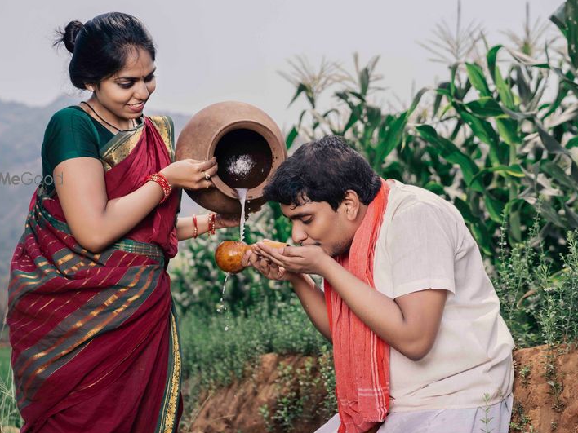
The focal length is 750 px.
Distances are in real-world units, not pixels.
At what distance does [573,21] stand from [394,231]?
76.9 inches

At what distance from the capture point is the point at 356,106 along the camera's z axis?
4497mm

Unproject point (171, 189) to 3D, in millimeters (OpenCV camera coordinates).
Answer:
(-360, -82, 2283)

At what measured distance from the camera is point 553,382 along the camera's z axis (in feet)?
7.99

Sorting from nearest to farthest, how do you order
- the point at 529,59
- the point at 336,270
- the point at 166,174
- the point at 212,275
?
the point at 336,270
the point at 166,174
the point at 529,59
the point at 212,275

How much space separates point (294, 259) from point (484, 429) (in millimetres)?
667

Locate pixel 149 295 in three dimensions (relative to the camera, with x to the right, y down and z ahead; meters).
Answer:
(-0.43, 0.24, 2.32)

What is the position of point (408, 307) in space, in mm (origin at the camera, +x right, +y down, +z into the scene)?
(299, 226, 1863)

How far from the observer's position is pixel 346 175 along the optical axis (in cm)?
201

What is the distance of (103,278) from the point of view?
7.39 feet

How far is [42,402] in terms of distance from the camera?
7.47 ft

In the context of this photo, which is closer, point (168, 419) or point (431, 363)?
point (431, 363)

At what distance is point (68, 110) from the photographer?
88.2 inches

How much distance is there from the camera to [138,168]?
2317 mm

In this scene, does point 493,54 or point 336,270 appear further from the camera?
point 493,54

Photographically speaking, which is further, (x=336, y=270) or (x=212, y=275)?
(x=212, y=275)

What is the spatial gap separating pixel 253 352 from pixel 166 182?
7.53 ft

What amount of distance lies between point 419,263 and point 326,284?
0.36m

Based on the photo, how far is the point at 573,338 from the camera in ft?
8.91

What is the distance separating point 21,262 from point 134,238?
369mm

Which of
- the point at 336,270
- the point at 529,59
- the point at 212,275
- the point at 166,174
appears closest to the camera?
the point at 336,270

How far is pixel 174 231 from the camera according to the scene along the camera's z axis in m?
2.46

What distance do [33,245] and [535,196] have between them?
2.34 metres
